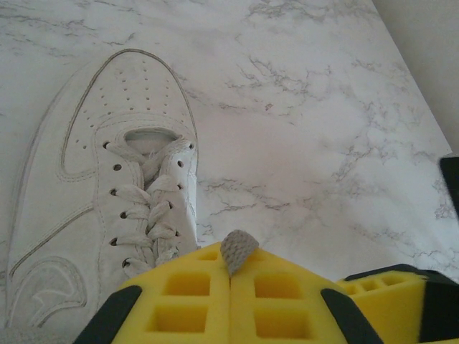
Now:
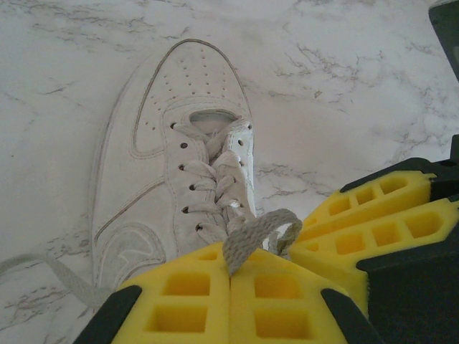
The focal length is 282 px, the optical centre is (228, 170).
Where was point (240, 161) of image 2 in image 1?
[179, 184]
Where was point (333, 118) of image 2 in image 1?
[283, 131]
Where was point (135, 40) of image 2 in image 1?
[73, 44]
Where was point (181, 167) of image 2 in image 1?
[112, 192]
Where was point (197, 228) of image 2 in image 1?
[124, 264]
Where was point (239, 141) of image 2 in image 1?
[178, 162]
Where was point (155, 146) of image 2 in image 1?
[86, 167]
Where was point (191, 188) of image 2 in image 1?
[122, 215]
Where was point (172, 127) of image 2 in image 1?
[105, 146]
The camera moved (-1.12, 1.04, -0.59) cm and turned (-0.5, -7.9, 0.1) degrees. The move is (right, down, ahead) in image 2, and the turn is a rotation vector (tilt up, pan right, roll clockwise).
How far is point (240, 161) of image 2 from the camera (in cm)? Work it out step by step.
Same point in image 1: (179, 184)
Lens distortion: small
With the camera's turn undone = (179, 184) rotated by (0.5, 7.9, -0.1) degrees = (218, 181)
Shift in x = 218 - 240 = -22 px
Pixels from centre = 218 - 228 = -10 px
Depth = (focal length · move right - pixels from centre · move ahead) / shift = (282 · (-1.12) - (-10) · (-0.59)) / (-22) = (-315.84 - 5.9) / (-22) = -321.74 / (-22) = 14.6 cm
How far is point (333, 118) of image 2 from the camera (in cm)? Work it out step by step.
Same point in image 1: (283, 131)
Lens distortion: small
With the camera's turn undone = (283, 131) rotated by (0.5, 7.9, -0.1) degrees = (325, 127)
Shift in y = 127 - 118 = 9 px, too small to triangulate
Depth by eye ≈ 29.6 cm
